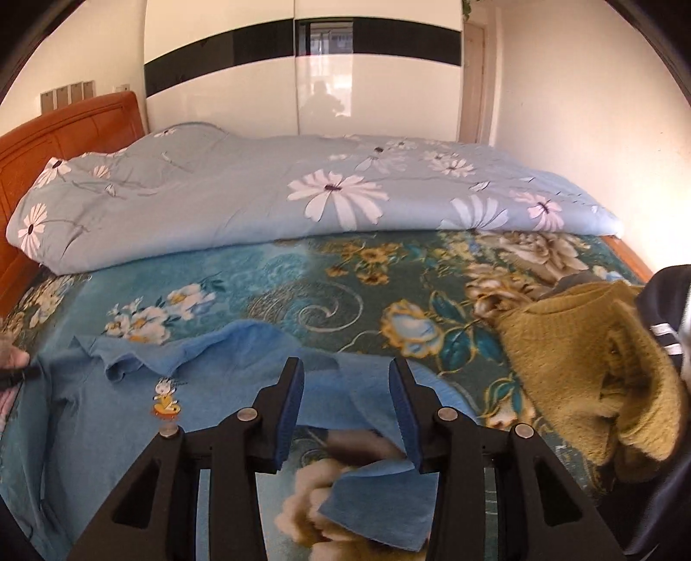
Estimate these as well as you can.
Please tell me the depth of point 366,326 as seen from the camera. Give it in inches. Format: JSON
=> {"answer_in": 11.8}
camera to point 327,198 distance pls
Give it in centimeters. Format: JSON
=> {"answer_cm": 43.9}
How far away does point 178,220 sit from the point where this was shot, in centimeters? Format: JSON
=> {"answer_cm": 44.2}
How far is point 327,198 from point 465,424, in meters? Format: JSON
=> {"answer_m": 0.430}
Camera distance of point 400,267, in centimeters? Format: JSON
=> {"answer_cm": 37.9}
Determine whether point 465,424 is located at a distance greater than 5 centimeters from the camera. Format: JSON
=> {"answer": true}
